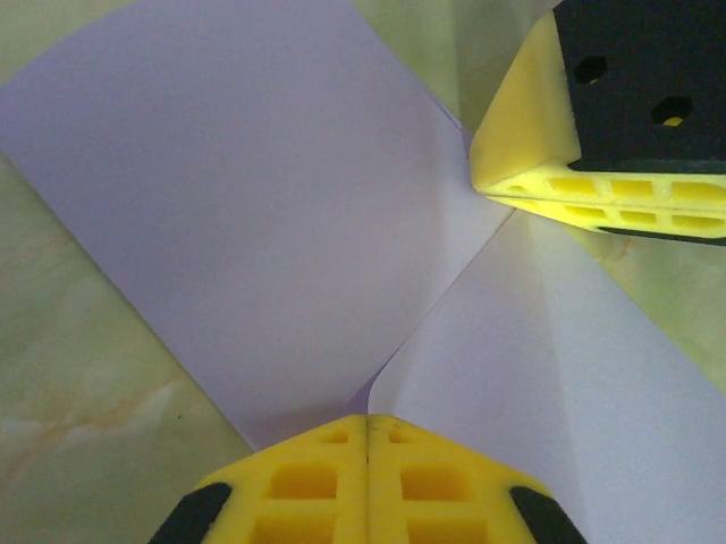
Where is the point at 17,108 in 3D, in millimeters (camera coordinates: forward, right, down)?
(103, -81, -38)

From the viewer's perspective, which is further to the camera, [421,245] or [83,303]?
[421,245]

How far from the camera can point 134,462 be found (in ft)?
0.285

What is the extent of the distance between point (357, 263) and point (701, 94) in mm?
74

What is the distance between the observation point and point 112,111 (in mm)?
108

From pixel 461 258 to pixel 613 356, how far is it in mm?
48

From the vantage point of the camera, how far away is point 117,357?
0.092 metres

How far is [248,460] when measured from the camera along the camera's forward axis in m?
0.071

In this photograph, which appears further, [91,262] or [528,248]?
[528,248]

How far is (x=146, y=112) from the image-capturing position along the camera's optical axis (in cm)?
11.0

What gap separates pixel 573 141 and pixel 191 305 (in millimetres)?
86

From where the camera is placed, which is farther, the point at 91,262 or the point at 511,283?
the point at 511,283

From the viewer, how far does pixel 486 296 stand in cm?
11.5

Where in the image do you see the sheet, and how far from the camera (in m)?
[250, 193], 0.110 m

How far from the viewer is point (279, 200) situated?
4.36 inches

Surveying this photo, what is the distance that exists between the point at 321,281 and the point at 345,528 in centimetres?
6.0

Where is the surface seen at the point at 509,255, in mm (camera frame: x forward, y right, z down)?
(120, 40, -4)

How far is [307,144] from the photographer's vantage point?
0.385 feet
